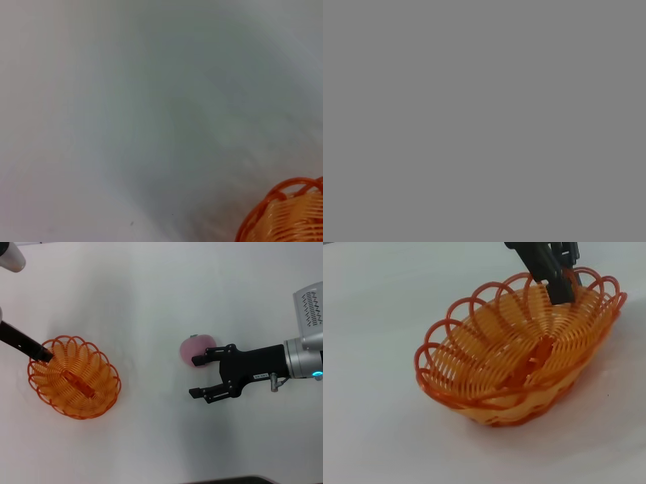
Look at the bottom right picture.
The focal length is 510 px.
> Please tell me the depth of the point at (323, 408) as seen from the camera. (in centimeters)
The point at (323, 408) lies at roughly 38.7 cm from the camera.
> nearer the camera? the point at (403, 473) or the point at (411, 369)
In the depth comparison of the point at (403, 473) and the point at (411, 369), the closer one is the point at (403, 473).
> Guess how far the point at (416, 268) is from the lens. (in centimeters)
From the viewpoint of this photo, the point at (416, 268) is 60.1 cm away.
